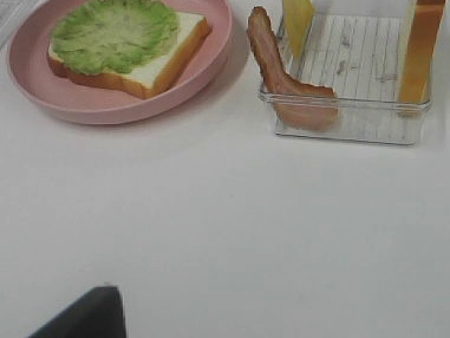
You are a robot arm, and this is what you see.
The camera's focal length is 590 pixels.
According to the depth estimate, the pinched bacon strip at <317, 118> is 46.6 centimetres from the camera.
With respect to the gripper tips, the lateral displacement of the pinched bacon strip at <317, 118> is 1.9 centimetres right.
